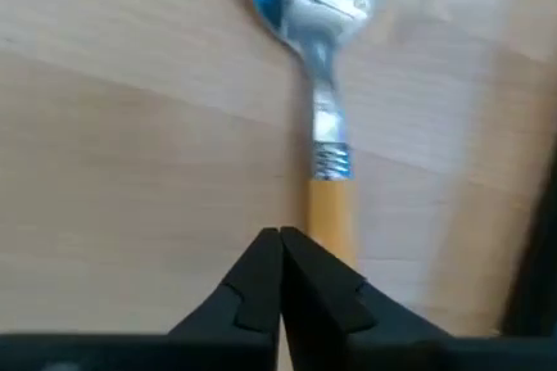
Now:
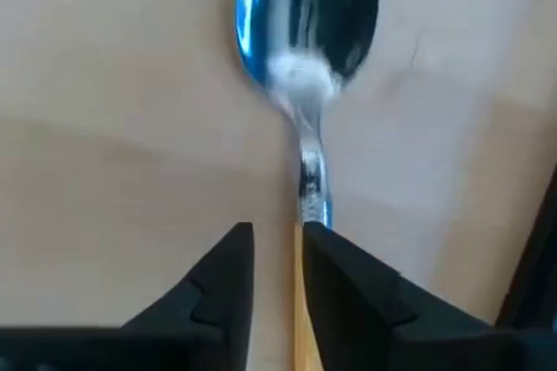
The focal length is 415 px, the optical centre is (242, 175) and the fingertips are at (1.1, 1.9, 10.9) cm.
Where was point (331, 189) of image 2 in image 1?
[347, 141]
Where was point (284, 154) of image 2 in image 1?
[295, 100]
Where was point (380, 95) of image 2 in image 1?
[392, 37]
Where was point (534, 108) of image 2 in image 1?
[540, 60]
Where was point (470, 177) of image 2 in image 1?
[480, 132]
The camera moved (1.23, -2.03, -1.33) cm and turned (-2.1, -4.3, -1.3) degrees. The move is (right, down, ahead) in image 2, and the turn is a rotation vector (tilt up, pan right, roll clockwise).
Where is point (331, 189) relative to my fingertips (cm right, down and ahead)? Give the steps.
Same point in image 1: (347, 141)
Lens distortion: small
Corrected for the turn = (347, 141) rotated by (2.1, 4.3, 1.3) degrees = (382, 128)
Parallax in y = 128 − 189 = -61 px
Pixels from centre = 128 − 175 = -47 px
Depth = (focal length × move down − pixels from centre × move ahead) / parallax = (415 × (-2.03) − (-47) × (-1.33)) / (-61) = (-842.45 − 62.51) / (-61) = -904.96 / (-61) = 14.8 cm
Right of the camera = (x − centre x) × depth / focal length = (331 − 242) × 14.8 / 415 = 3.2 cm
Down from the camera = (y − centre y) × depth / focal length = (189 − 175) × 14.8 / 415 = 0.5 cm
From the fingertips = (right, down, depth) − fingertips = (3.2, 0.5, 14.8) − (1.1, 1.9, 10.9) = (2.1, -1.4, 3.9) cm
Would the fingertips close on that exact spot? no
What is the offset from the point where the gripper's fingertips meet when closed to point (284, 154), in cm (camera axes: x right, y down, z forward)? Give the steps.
Same point in image 1: (295, 100)
Lens distortion: small
Corrected for the turn = (295, 100) rotated by (2.1, 4.3, 1.3) degrees = (329, 85)
Parallax in y = 85 − 154 = -69 px
Pixels from centre = 85 − 175 = -90 px
Depth = (focal length × move down − pixels from centre × move ahead) / parallax = (415 × (-2.03) − (-90) × (-1.33)) / (-69) = (-842.45 − 119.7) / (-69) = -962.15 / (-69) = 13.9 cm
Right of the camera = (x − centre x) × depth / focal length = (284 − 242) × 13.9 / 415 = 1.4 cm
Down from the camera = (y − centre y) × depth / focal length = (154 − 175) × 13.9 / 415 = -0.7 cm
From the fingertips = (right, down, depth) − fingertips = (1.4, -0.7, 13.9) − (1.1, 1.9, 10.9) = (0.3, -2.6, 3.0) cm
Would the fingertips close on that exact spot? no
